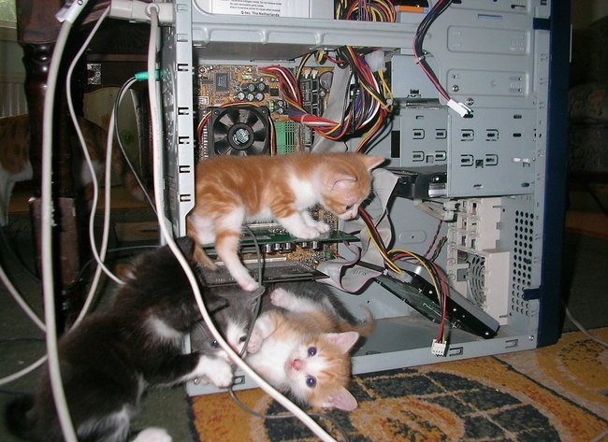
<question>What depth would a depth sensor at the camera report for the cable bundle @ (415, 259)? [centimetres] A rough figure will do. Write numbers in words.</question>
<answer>Sixty-four centimetres.</answer>
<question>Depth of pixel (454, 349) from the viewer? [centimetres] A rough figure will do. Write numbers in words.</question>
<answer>Sixty-two centimetres.</answer>
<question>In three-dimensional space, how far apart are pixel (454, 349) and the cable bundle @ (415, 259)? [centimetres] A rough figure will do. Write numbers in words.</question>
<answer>Ten centimetres.</answer>
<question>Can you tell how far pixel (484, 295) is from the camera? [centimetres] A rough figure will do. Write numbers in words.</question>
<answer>Sixty-eight centimetres.</answer>
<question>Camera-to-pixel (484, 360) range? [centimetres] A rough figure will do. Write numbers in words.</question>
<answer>Sixty-four centimetres.</answer>
